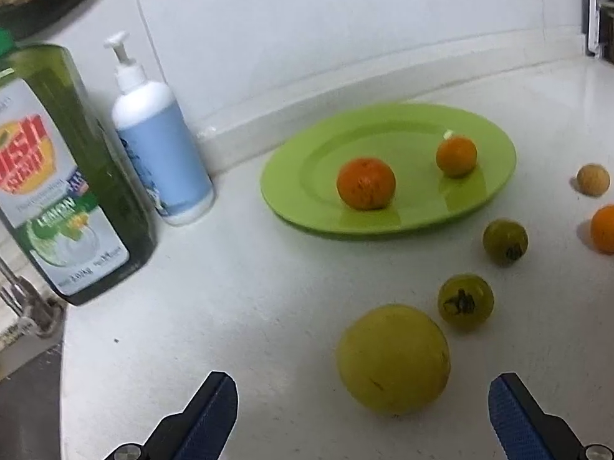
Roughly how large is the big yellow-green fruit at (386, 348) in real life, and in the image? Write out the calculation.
True span ≈ 4.7 cm
Edge pixels: (365, 313), (423, 407)
Apparent span = sqrt((423 - 365)^2 + (407 - 313)^2) = 110 px
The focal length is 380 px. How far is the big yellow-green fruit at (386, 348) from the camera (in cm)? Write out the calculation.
Depth = focal length * true span / apparent span = 380 * 4.7 / 110 = 16.2 cm
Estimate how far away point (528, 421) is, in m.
0.084
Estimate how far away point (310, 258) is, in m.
0.266
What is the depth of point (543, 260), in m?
0.228
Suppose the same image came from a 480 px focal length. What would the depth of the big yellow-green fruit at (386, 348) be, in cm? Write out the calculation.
Depth = focal length * true span / apparent span = 480 * 4.7 / 110 = 20.5 cm
